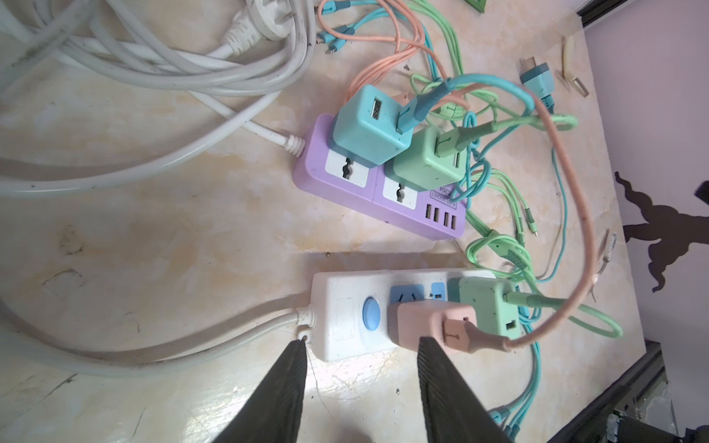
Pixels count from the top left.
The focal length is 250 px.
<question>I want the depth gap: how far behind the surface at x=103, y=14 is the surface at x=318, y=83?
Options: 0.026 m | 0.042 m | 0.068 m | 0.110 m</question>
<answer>0.068 m</answer>
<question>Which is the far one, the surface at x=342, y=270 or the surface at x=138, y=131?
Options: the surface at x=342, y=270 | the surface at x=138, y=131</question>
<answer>the surface at x=342, y=270</answer>
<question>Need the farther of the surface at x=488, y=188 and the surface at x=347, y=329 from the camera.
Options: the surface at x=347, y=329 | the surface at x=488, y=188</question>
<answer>the surface at x=488, y=188</answer>
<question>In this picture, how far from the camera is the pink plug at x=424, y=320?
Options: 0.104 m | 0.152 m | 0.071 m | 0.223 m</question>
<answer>0.152 m</answer>
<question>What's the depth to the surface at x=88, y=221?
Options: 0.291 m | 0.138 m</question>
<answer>0.138 m</answer>
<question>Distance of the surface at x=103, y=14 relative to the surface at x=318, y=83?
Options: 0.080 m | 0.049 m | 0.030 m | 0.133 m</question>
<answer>0.133 m</answer>
